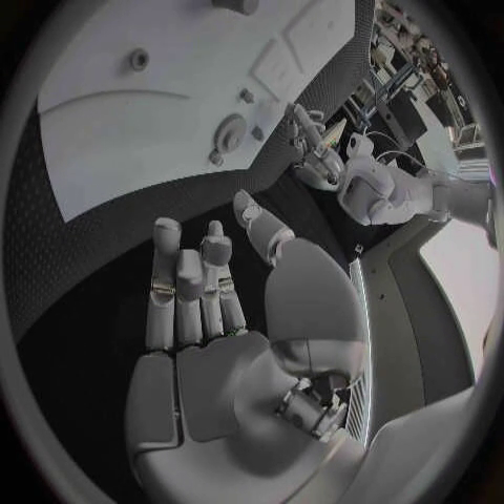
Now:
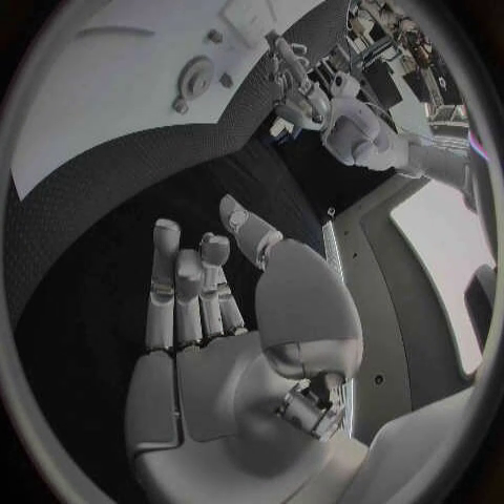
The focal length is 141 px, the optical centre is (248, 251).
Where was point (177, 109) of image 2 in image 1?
[214, 161]
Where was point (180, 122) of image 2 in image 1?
[216, 170]
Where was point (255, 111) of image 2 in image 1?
[285, 154]
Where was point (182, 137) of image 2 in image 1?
[216, 181]
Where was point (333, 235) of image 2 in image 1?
[360, 274]
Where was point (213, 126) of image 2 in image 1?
[245, 171]
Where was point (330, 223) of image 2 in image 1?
[357, 260]
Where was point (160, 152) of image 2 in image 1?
[196, 194]
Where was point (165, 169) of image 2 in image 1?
[200, 207]
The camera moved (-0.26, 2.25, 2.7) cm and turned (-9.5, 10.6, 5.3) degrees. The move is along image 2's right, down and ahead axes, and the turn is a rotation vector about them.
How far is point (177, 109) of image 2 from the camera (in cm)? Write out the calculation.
Match in image 1: (214, 161)
Lens distortion: too large to triangulate
Estimated depth ≈ 15.6 cm
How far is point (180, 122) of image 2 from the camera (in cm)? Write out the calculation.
Match in image 1: (216, 170)
Lens distortion: too large to triangulate
Estimated depth ≈ 19.6 cm
